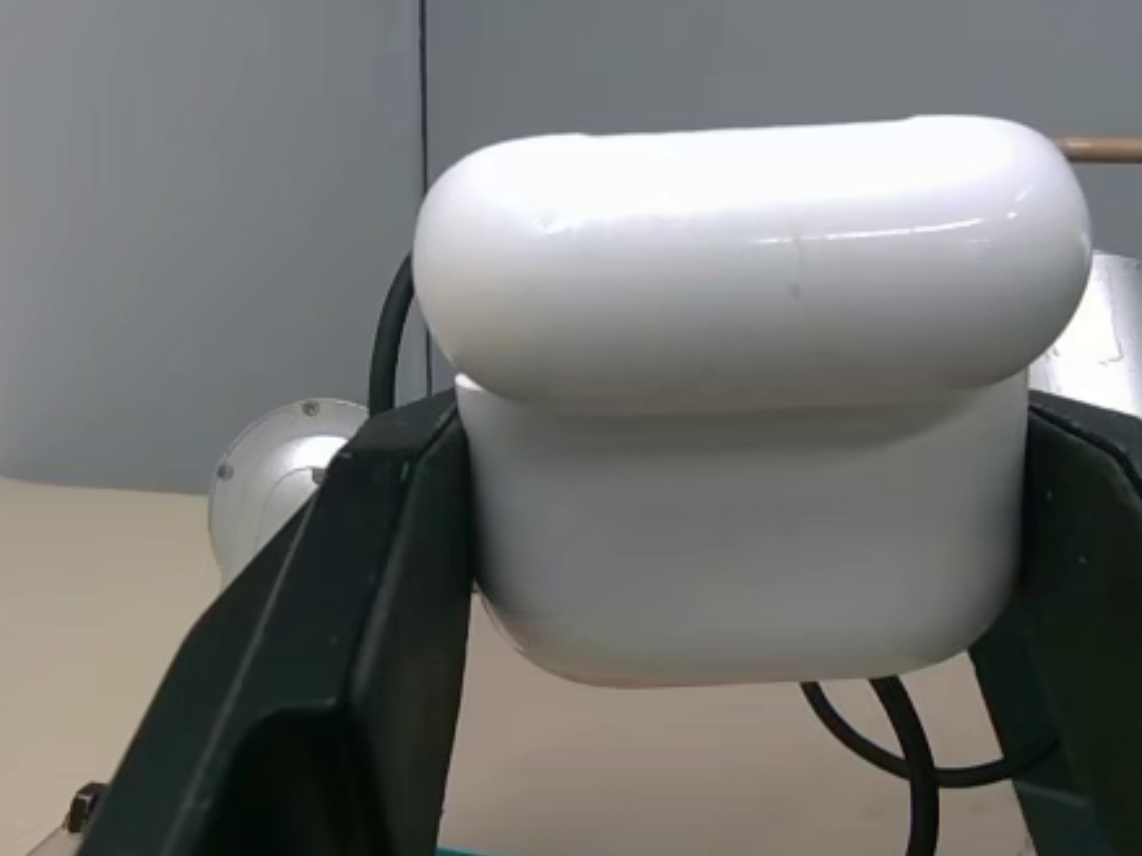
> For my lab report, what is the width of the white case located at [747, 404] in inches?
1.8
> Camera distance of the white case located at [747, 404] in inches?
3.1
